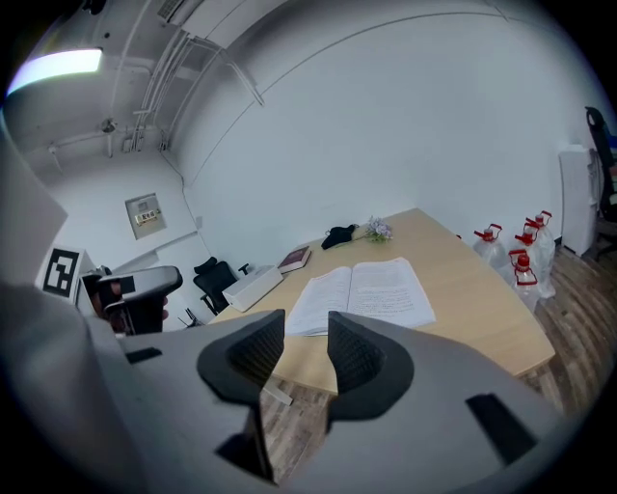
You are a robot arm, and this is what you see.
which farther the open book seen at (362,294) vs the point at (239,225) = the point at (239,225)
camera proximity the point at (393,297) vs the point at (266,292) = the point at (393,297)
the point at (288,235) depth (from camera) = 132.1 centimetres
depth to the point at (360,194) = 95.5 centimetres
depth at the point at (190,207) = 182.4 centimetres
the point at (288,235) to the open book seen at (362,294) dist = 104.3 centimetres
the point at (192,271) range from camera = 170.7 centimetres
